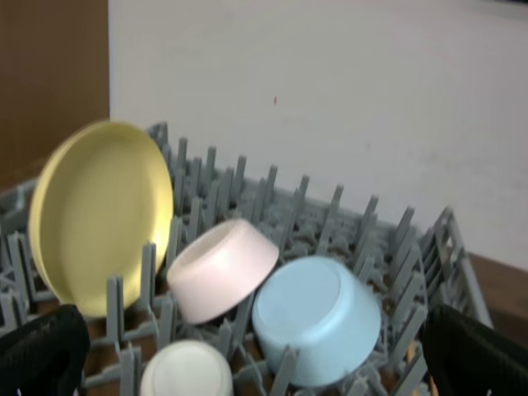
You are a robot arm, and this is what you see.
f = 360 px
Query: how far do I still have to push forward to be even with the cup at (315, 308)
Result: approx. 15.6 centimetres
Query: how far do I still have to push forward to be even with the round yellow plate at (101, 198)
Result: approx. 24.0 centimetres
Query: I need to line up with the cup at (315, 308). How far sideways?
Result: right by 5.4 centimetres
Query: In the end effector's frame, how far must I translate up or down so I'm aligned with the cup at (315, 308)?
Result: down by 14.1 centimetres
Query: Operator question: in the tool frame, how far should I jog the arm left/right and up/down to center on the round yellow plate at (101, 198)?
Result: left by 14.4 centimetres; down by 8.0 centimetres
